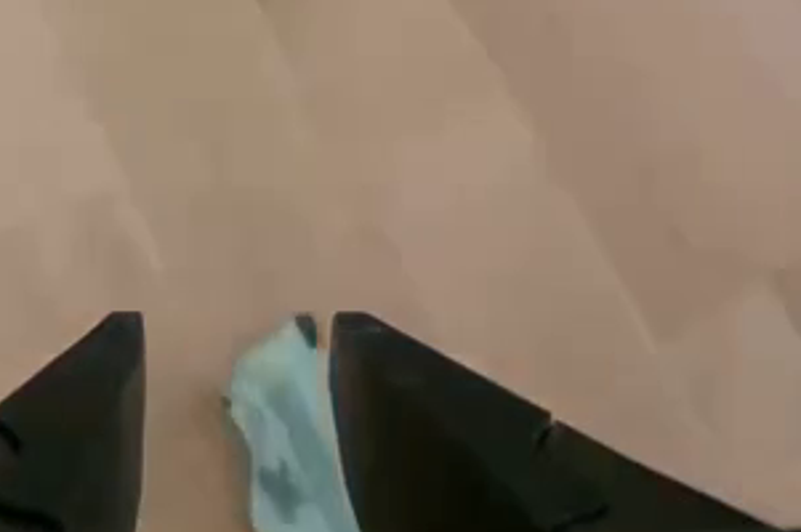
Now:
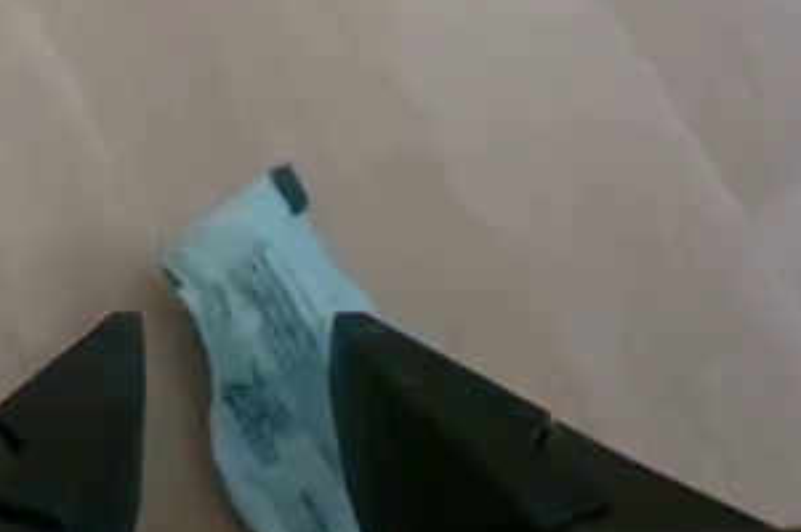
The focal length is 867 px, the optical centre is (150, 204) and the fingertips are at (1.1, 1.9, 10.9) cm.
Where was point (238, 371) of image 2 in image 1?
[270, 462]
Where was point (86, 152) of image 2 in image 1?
[166, 307]
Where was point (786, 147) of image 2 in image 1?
[695, 290]
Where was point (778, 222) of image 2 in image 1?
[683, 349]
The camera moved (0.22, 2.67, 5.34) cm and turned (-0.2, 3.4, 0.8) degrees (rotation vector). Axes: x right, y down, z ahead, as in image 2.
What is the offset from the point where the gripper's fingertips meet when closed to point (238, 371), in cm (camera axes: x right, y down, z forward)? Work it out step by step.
Match in image 1: (270, 462)
Lens distortion: small
With the camera's turn undone = (270, 462) rotated by (0.2, -3.4, -0.8) degrees = (221, 456)
Shift in y = 456 − 371 = 85 px
Pixels from centre = 456 − 204 = 252 px
Depth = (focal length × move down − pixels from centre × move ahead) / shift = (867 × 2.67 − 252 × 5.34) / 85 = (2314.89 − 1345.68) / 85 = 969.21 / 85 = 11.4 cm
Right of the camera = (x − centre x) × depth / focal length = (238 − 150) × 11.4 / 867 = 1.2 cm
Down from the camera = (y − centre y) × depth / focal length = (371 − 204) × 11.4 / 867 = 2.2 cm
Offset = (right, down, depth) − fingertips = (1.2, 2.2, 11.4) − (1.1, 1.9, 10.9) = (0.1, 0.3, 0.5) cm
Is that point where the fingertips would close? yes
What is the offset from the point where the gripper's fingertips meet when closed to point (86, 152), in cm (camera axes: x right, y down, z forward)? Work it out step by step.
Match in image 1: (166, 307)
Lens distortion: small
With the camera's turn undone = (166, 307) rotated by (0.2, -3.4, -0.8) degrees = (116, 304)
Shift in y = 304 − 152 = 152 px
Pixels from centre = 304 − 204 = 100 px
Depth = (focal length × move down − pixels from centre × move ahead) / shift = (867 × 2.67 − 100 × 5.34) / 152 = (2314.89 − 534) / 152 = 1780.89 / 152 = 11.7 cm
Right of the camera = (x − centre x) × depth / focal length = (86 − 150) × 11.7 / 867 = -0.9 cm
Down from the camera = (y − centre y) × depth / focal length = (152 − 204) × 11.7 / 867 = -0.7 cm
Offset = (right, down, depth) − fingertips = (-0.9, -0.7, 11.7) − (1.1, 1.9, 10.9) = (-2.0, -2.6, 0.8) cm
Is that point where the fingertips would close? no
